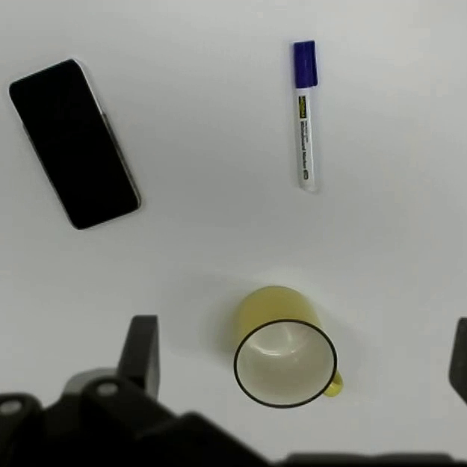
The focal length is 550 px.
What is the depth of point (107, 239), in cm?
55.5
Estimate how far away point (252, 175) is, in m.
0.528
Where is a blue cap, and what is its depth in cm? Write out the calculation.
Pixel: (304, 49)
Endpoints: (303, 42), (307, 86)
Apparent span = √((307 − 303)² + (86 − 42)²) = 44 px
Actual span ≈ 3.7 cm
Distance from the camera = focal length × actual span ÷ apparent span = 550 × 3.7 ÷ 44 = 46.2 cm
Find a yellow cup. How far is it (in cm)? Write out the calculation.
Pixel: (284, 359)
Endpoints: (266, 287), (296, 405)
Apparent span = √((296 − 266)² + (405 − 287)²) = 122 px
Actual span ≈ 12.2 cm
Distance from the camera = focal length × actual span ÷ apparent span = 550 × 12.2 ÷ 122 = 55.0 cm
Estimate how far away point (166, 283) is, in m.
0.573
